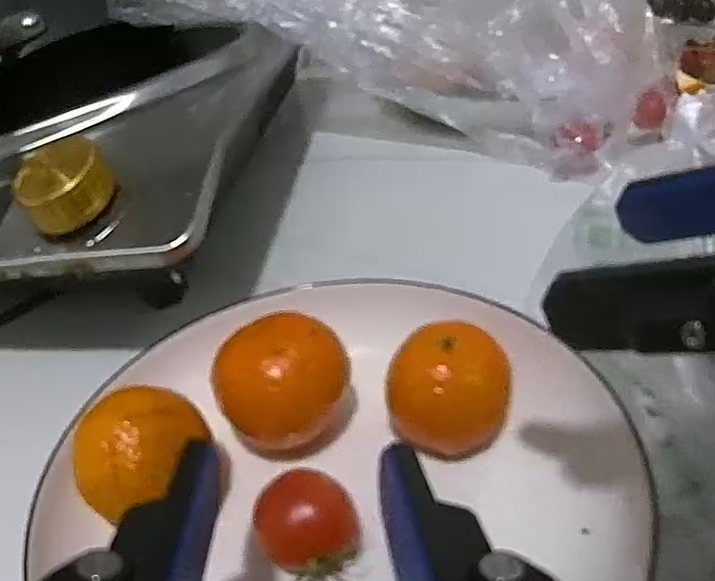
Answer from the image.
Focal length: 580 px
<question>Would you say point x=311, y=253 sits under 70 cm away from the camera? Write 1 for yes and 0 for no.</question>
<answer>1</answer>
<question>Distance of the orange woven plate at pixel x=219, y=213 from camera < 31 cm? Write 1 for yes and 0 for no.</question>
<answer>I can't see the orange woven plate here.</answer>
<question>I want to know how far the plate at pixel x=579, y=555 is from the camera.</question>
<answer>The camera is 13.8 cm from the plate at pixel x=579, y=555.</answer>
